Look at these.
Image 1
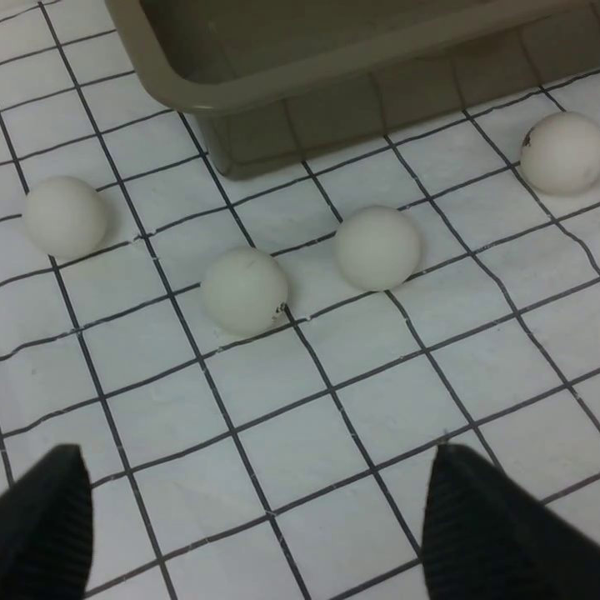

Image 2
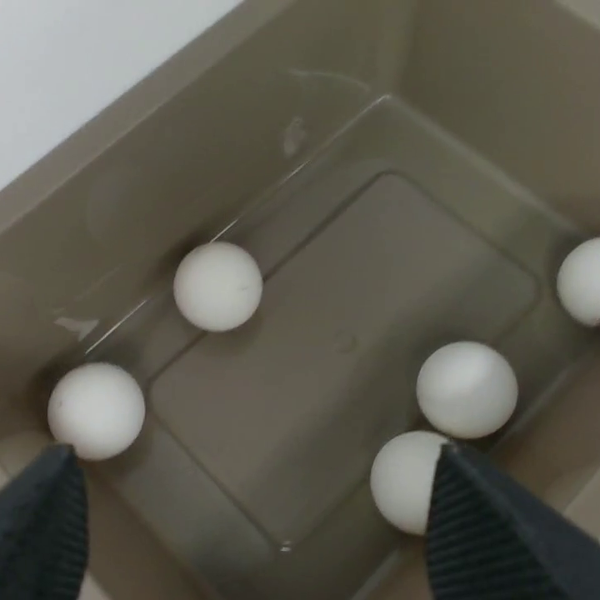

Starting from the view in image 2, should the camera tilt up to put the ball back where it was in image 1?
No
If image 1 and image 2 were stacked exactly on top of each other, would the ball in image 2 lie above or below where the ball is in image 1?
Below
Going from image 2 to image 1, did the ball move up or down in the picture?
Up
